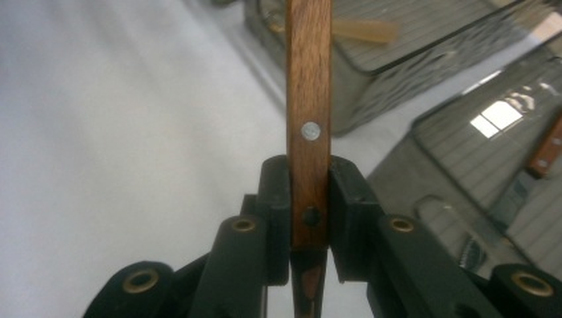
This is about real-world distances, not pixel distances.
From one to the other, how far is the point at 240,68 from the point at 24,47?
0.184m

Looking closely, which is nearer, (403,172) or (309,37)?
(309,37)

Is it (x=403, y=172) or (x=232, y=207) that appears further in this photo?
(x=232, y=207)

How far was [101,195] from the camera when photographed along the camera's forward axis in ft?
0.647

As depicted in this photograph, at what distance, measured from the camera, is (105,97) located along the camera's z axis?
0.754 feet

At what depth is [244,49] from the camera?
26.1 centimetres

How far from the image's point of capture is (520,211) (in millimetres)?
212

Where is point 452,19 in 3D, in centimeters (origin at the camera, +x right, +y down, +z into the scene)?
(17.8, -14.5, 29.6)

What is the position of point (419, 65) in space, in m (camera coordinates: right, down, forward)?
(0.091, -0.061, 0.188)

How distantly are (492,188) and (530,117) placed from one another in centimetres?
9.0

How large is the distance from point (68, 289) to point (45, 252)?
0.029m

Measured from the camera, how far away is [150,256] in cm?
18.3

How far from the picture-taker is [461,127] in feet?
0.786

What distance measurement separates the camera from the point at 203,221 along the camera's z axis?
19.5 centimetres

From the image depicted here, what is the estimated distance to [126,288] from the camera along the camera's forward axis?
5.4 centimetres

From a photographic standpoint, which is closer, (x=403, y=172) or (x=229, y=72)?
(x=403, y=172)

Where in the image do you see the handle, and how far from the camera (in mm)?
(308, 80), 85 mm

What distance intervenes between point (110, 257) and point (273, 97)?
6.48 inches
